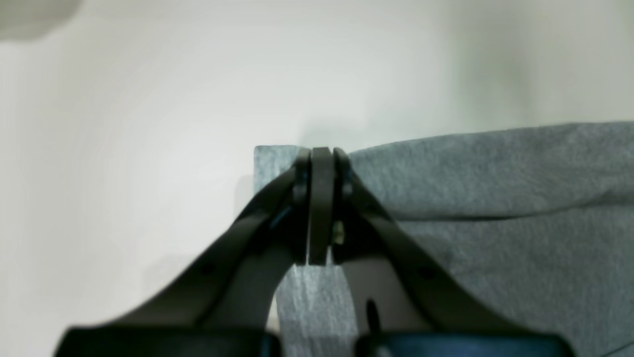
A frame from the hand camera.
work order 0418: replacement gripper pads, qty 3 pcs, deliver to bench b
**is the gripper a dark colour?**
yes, it's black

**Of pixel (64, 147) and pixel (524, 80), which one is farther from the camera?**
Pixel (524, 80).

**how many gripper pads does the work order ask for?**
3 pcs

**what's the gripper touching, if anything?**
looks like some grey fabric

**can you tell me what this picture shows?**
a black gripper reaching over a piece of grey fabric that's lying on a plain pale surface.

